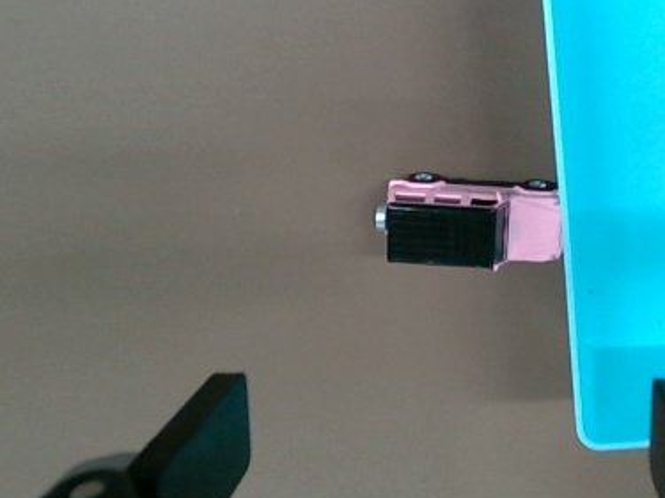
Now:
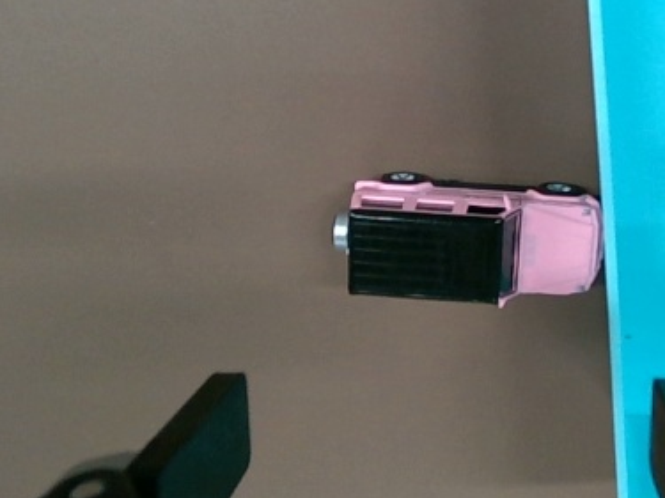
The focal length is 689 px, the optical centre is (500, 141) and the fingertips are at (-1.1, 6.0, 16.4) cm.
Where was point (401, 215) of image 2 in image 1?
[424, 206]
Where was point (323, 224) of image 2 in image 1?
[364, 210]
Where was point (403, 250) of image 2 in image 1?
[426, 231]
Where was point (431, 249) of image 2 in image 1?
[446, 230]
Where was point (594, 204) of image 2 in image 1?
[560, 197]
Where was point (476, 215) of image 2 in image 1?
[477, 206]
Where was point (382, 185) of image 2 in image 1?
[408, 183]
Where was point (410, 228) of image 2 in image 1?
[430, 216]
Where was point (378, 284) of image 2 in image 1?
[408, 255]
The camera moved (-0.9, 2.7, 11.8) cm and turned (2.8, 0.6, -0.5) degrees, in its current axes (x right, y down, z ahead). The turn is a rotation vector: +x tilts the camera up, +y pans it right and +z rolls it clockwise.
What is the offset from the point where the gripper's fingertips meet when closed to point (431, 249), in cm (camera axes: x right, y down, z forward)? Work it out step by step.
In image 1: (446, 230)
Lens distortion: small, but the parallax is too slight for a reliable depth
Depth: about 29.9 cm
Right of the camera = (x - centre x) * depth / focal length = (431 - 500) * 29.9 / 689 = -3.0 cm
Down from the camera = (y - centre y) * depth / focal length = (249 - 141) * 29.9 / 689 = 4.7 cm
From the fingertips = (right, down, depth) - fingertips = (-3.0, 4.7, 29.9) - (-1.1, 6.0, 16.4) = (-1.9, -1.3, 13.5) cm
Between the fingers? no
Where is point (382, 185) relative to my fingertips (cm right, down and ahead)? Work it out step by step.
In image 1: (408, 183)
Lens distortion: small
Corrected for the turn = (408, 183) rotated by (-2.8, -0.6, 0.5) degrees = (400, 216)
Disparity in y = 216 - 185 = 31 px
Pixels from centre = 216 - 141 = 75 px
Depth = (focal length * move down - pixels from centre * move ahead) / disparity = (689 * 2.7 - 75 * 11.8) / 31 = (1860.3 - 885) / 31 = 975.3 / 31 = 31.5 cm
Right of the camera = (x - centre x) * depth / focal length = (382 - 500) * 31.5 / 689 = -5.4 cm
Down from the camera = (y - centre y) * depth / focal length = (185 - 141) * 31.5 / 689 = 2.0 cm
From the fingertips = (right, down, depth) - fingertips = (-5.4, 2.0, 31.5) - (-1.1, 6.0, 16.4) = (-4.3, -4.0, 15.1) cm
Between the fingers? no
